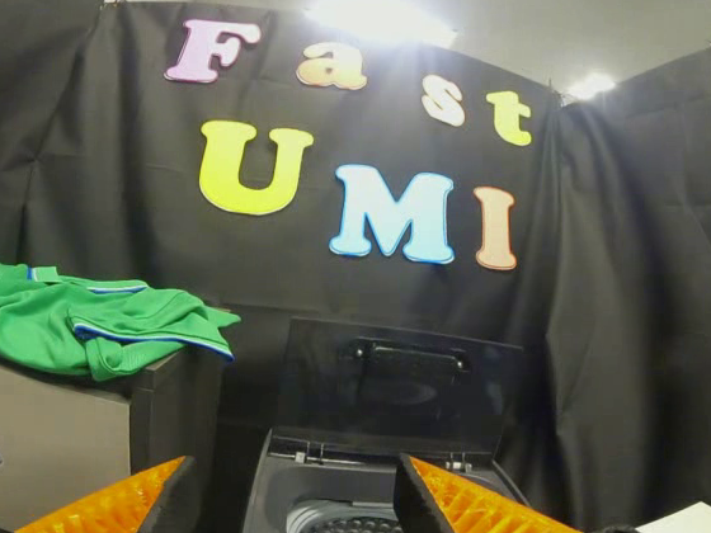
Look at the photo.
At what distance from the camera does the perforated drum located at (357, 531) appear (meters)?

About 0.454 meters.

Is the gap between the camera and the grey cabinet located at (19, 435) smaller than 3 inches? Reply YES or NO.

NO.

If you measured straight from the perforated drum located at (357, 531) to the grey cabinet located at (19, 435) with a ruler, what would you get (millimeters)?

About 459 millimeters.

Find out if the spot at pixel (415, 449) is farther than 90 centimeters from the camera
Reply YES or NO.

NO.

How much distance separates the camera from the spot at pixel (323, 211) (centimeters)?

About 111.7 centimeters.

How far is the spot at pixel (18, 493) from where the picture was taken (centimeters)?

About 19.2 centimeters.

